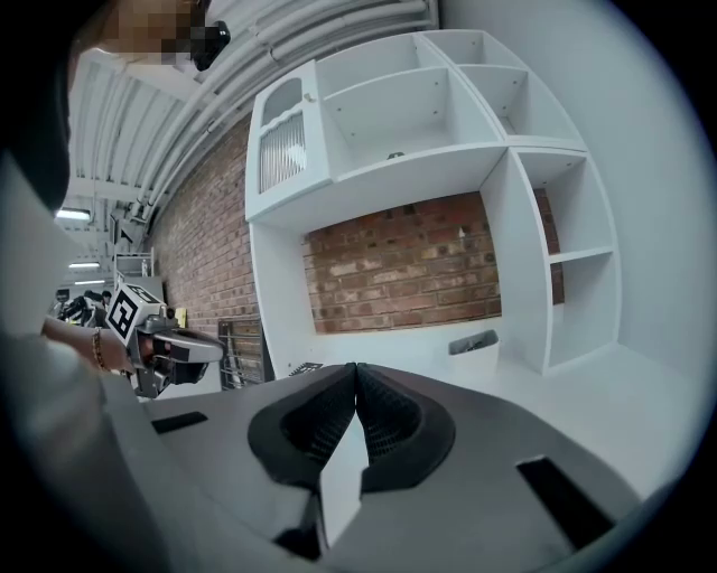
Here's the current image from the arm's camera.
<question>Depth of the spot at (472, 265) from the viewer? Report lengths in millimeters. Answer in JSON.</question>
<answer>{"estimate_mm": 553}</answer>
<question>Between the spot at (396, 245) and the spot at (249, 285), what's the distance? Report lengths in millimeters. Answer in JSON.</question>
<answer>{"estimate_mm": 842}</answer>
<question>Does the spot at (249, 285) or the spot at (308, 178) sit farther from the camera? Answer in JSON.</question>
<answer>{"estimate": "spot at (249, 285)"}</answer>
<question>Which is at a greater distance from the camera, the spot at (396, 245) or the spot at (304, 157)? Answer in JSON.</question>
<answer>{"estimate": "spot at (396, 245)"}</answer>
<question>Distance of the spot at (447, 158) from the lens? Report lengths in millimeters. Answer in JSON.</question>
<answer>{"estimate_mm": 302}</answer>
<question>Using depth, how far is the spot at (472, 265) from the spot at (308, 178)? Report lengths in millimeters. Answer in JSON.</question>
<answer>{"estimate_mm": 601}</answer>
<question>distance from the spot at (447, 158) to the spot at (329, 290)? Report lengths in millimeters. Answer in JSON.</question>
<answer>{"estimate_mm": 617}</answer>
